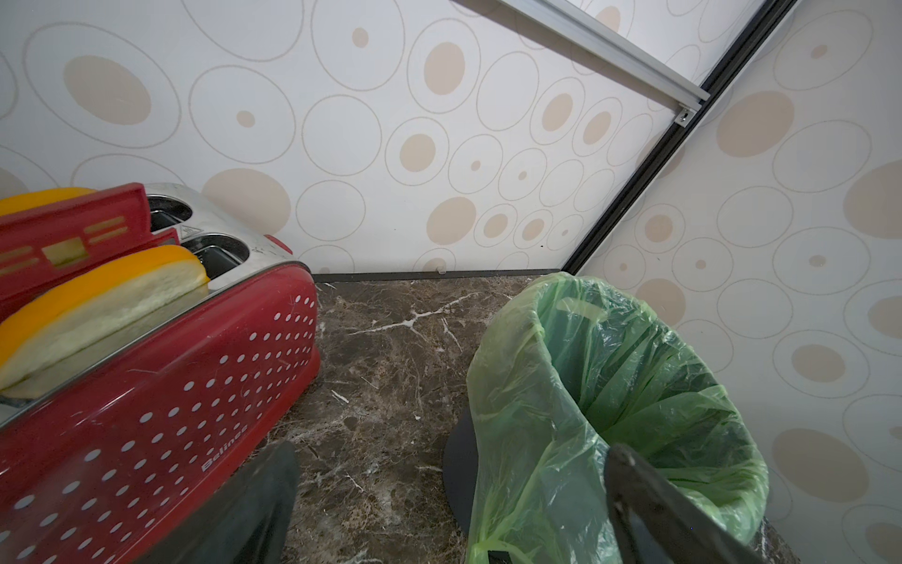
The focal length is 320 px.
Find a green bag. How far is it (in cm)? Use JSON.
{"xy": [584, 377], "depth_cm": 36.8}
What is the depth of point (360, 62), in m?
0.37
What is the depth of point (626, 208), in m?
0.76
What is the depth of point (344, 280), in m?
0.54
